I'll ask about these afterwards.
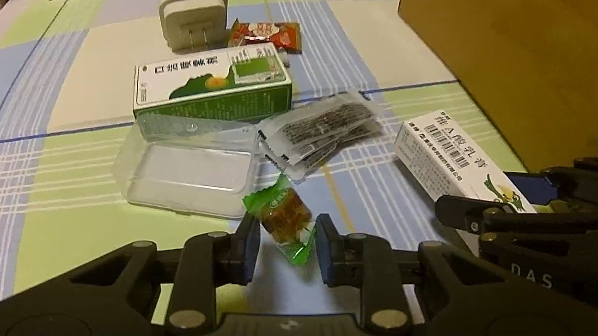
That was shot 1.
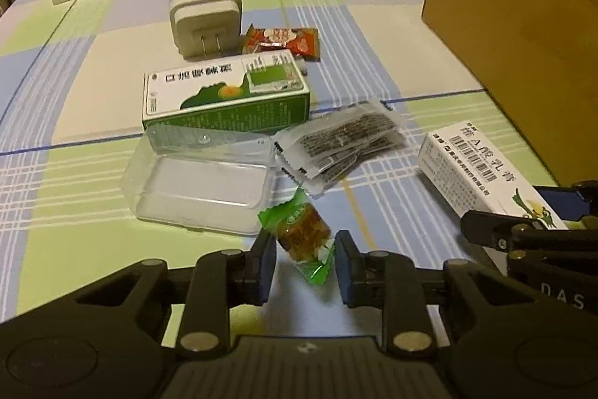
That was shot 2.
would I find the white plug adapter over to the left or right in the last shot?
Left.
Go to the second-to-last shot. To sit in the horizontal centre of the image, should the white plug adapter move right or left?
Right.
